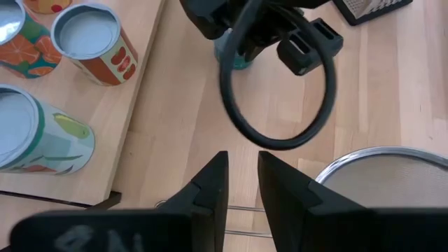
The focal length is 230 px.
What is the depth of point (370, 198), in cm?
24.6
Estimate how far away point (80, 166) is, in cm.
23.0
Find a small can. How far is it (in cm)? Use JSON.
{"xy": [89, 38], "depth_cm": 22.2}
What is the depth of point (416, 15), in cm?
36.9
